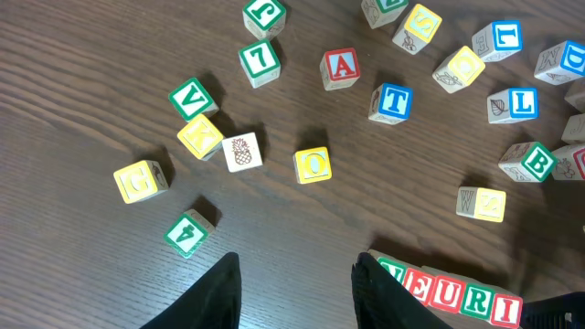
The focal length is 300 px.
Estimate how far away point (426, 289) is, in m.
0.274
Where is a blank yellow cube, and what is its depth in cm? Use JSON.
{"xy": [199, 135], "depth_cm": 26.3}
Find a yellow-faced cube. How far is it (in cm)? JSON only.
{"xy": [312, 159], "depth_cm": 27.1}
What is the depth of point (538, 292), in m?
0.316
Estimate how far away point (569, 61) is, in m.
0.297
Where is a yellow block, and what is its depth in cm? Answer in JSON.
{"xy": [490, 202], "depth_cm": 28.4}
